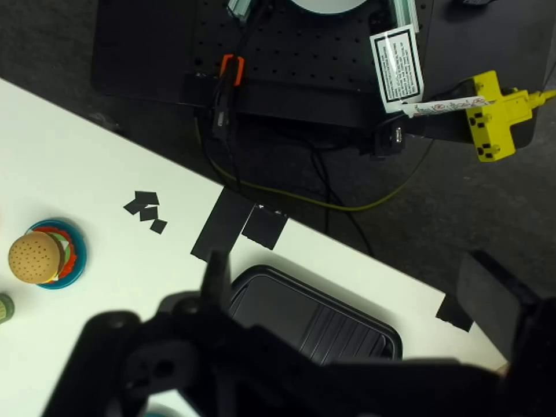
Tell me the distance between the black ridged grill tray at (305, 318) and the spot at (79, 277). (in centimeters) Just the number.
32.7
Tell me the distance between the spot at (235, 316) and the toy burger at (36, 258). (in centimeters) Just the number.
27.1
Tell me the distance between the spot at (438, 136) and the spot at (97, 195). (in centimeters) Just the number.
47.8
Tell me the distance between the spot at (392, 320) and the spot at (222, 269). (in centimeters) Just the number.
51.3
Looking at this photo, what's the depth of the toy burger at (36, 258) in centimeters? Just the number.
53.6
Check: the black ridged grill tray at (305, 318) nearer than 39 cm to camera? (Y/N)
N
